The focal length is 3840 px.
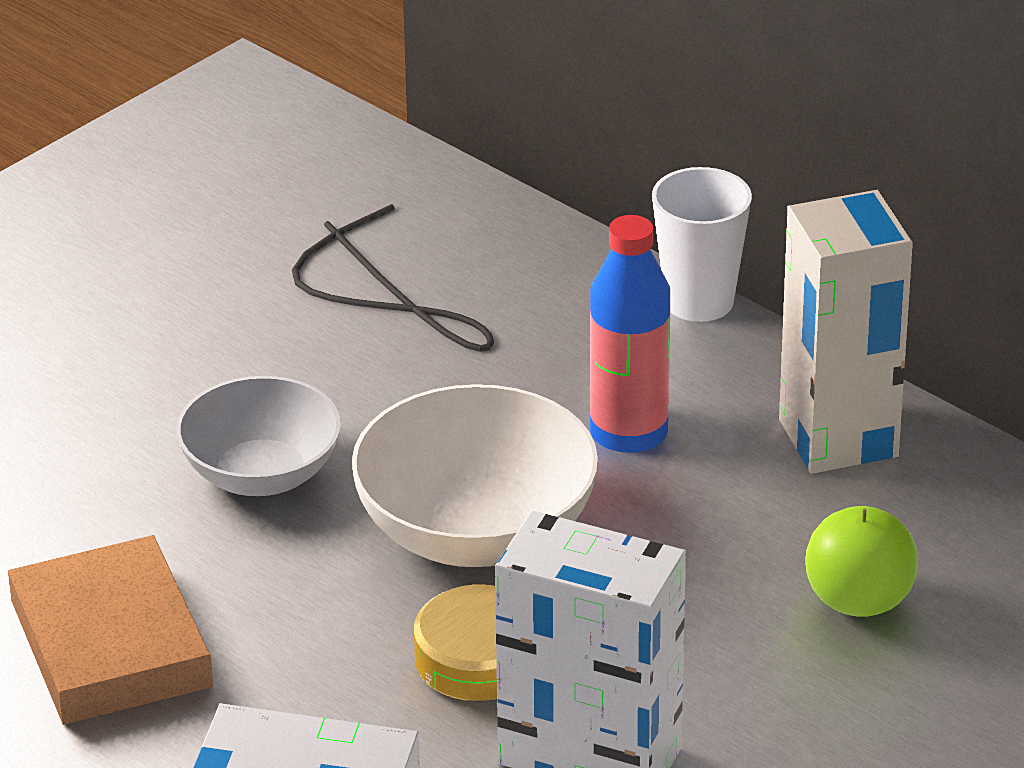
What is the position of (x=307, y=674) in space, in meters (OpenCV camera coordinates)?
(-0.135, 0.192, 2.537)

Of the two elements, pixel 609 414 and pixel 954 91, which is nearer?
pixel 609 414

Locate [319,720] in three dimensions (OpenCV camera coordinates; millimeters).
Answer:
(-120, 209, 2390)

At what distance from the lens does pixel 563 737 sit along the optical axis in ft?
7.96

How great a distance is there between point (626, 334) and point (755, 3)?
0.45m

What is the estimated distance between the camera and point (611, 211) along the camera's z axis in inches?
128.12

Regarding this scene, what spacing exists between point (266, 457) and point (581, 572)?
421mm

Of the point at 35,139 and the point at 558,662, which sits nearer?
the point at 558,662

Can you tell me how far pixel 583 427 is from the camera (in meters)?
2.65

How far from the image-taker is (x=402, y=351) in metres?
2.82

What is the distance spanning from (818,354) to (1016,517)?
181mm

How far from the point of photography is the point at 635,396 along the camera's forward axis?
2690 mm

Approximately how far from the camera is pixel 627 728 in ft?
7.87

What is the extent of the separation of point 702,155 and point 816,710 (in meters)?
0.75

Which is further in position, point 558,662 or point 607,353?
point 607,353

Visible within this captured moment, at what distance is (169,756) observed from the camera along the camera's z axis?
2476 mm

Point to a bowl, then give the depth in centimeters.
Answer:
(471, 469), 269.2 centimeters

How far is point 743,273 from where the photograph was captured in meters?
3.17
